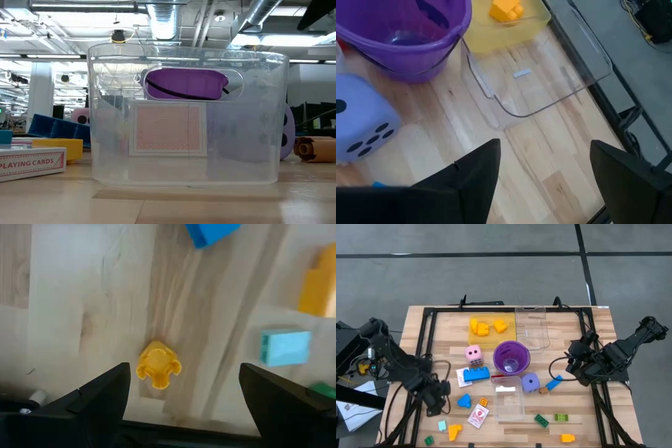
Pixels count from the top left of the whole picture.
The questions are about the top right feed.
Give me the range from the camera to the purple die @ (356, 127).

21.9 cm.

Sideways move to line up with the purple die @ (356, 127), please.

Left: 19.7 cm.

